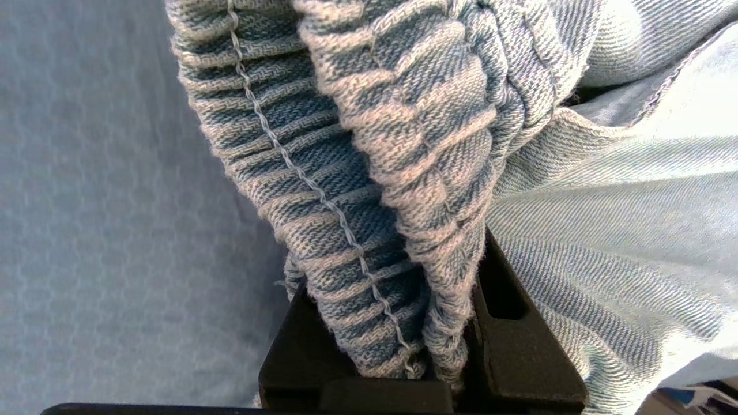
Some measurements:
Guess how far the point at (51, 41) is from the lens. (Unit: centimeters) 10.3 centimeters or so.
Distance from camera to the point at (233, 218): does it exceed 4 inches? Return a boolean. True
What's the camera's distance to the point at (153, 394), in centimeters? The depth is 14.3 centimeters.
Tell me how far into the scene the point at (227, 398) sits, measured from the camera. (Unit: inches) Maybe 6.1 inches.
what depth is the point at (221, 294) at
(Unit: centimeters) Maybe 13.8 centimeters.
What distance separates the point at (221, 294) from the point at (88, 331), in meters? I'd say 0.045 meters.
